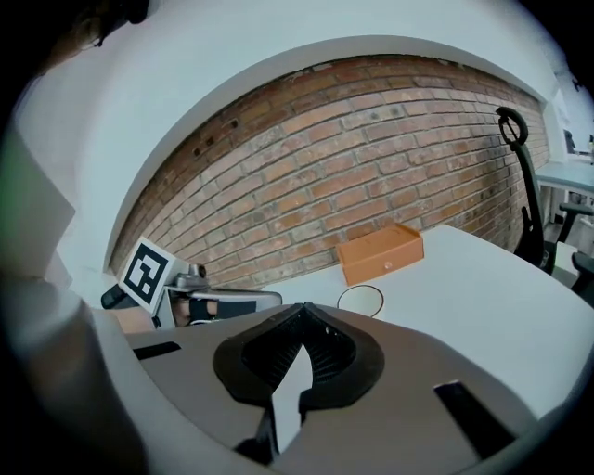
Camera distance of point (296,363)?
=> 9.0 in
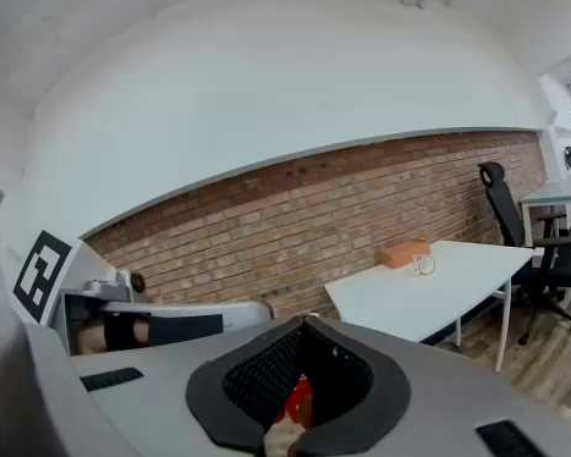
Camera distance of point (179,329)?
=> 3.5 in
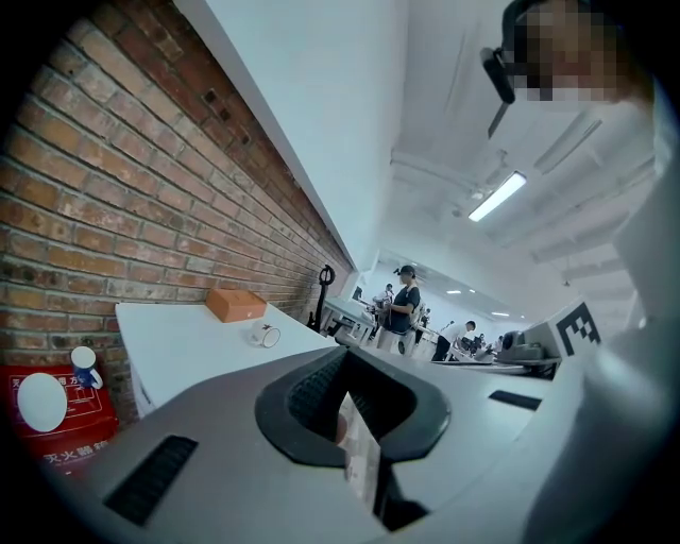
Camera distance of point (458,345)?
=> 118.4 in
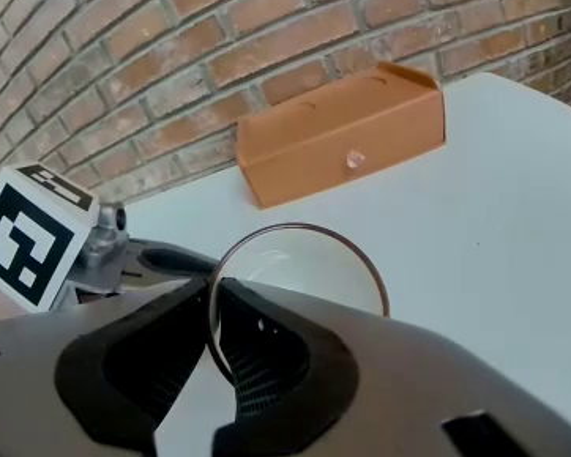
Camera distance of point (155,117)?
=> 12.7 in
